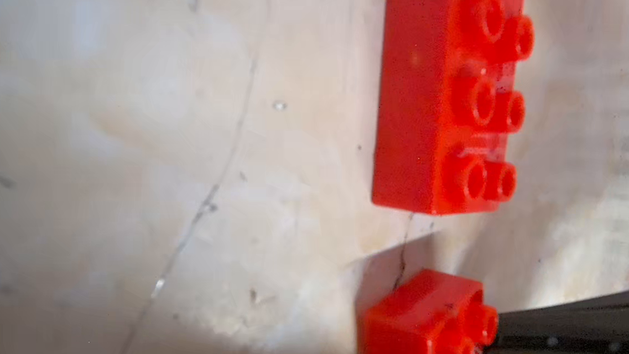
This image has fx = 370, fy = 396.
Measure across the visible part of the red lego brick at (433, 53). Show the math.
Actual size ≈ 3.0 cm
Edges: (383, 50), (518, 60)
Apparent size = √((518 − 383)² + (60 − 50)²) = 135 px
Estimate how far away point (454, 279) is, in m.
0.108
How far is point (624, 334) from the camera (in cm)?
10.2
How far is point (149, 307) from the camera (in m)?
0.060
